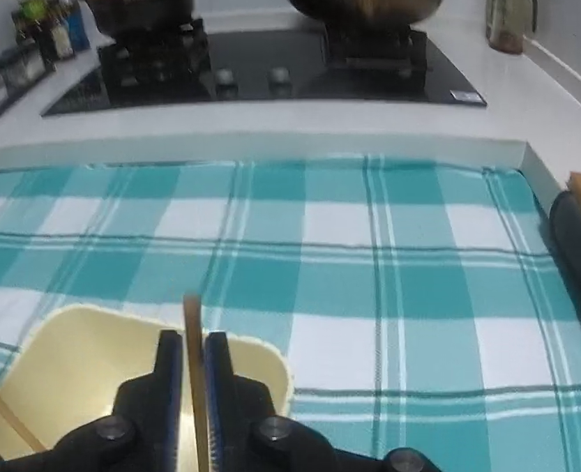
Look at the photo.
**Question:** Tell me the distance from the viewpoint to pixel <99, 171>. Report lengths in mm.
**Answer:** 586

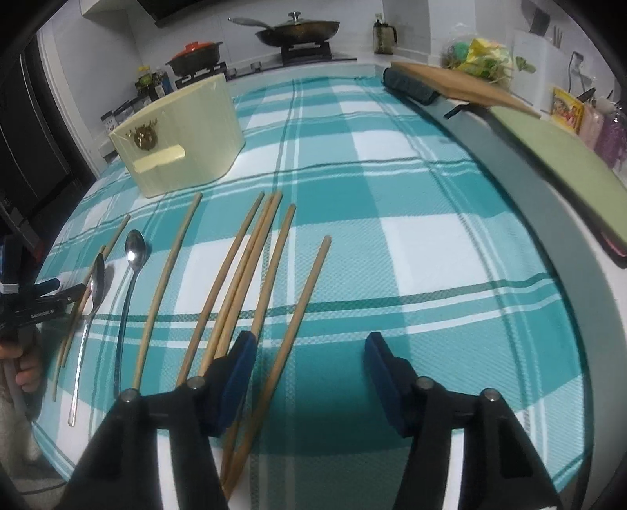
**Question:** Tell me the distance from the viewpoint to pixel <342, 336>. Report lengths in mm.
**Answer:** 147

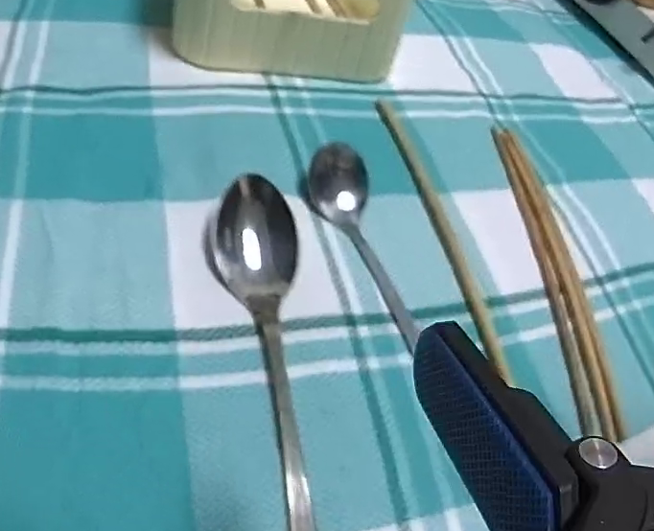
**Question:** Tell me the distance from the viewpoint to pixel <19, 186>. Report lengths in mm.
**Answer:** 266

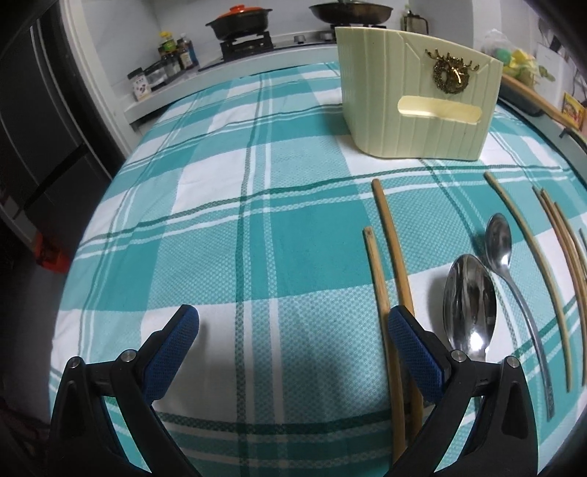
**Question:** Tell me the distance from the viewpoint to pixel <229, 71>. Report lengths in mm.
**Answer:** 460

